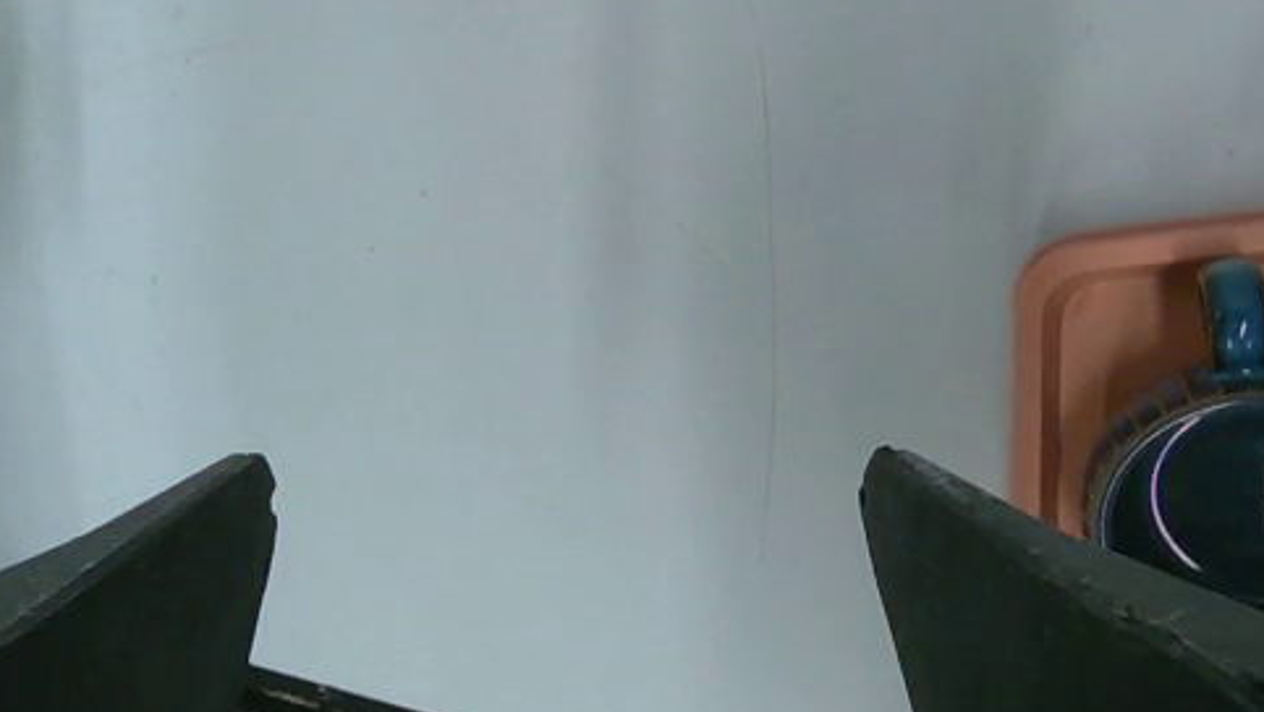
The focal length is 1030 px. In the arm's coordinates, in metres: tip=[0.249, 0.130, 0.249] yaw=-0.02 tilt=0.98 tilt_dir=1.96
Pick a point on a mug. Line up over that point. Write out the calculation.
Mug: at (1246, 480)
Spot straight below the gripper: (920, 389)
Error right in the picture ≈ 0.092 m
Error up in the picture ≈ -0.018 m
Picture right, in the arm's axes = (cos(yaw), sin(yaw)) = (cos(-0.02), sin(-0.02)) = (1.000, -0.020)
Picture up, in the arm's axes = (-sin(yaw), cos(yaw)) = (0.020, 1.000)
Move = error right × picture right + error up × picture up = 0.092 × (1.000, -0.020) + (-0.018) × (0.020, 1.000) = (0.092, -0.020) m
Goal = tip + move = (0.249, 0.130) + (0.092, -0.020) = (0.341, 0.110) m
Length of the move = √(0.092² + (-0.020)²) = 0.094 m
Lined up already (within 0.02 m)? 0.094 ≥ 0.02, so no
